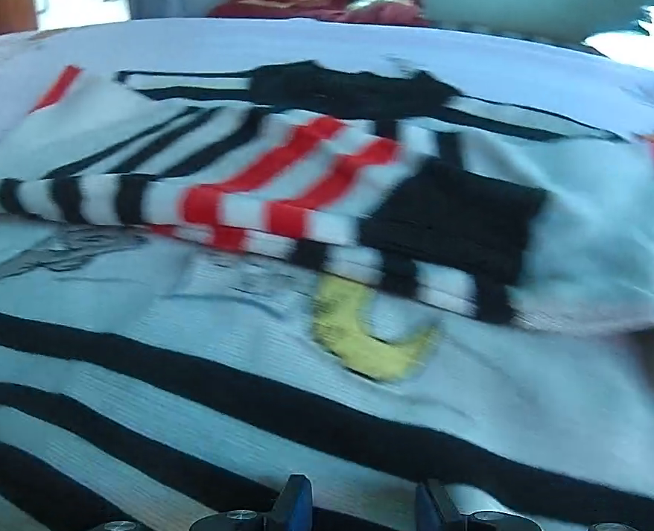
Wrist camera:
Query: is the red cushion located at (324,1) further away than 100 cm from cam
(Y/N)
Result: Y
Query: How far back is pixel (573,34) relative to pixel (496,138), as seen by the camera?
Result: around 131.8 cm
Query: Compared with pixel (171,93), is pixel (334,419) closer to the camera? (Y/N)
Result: Y
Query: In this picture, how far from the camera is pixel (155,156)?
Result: around 30.0 cm
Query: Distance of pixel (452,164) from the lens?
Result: around 30.3 cm
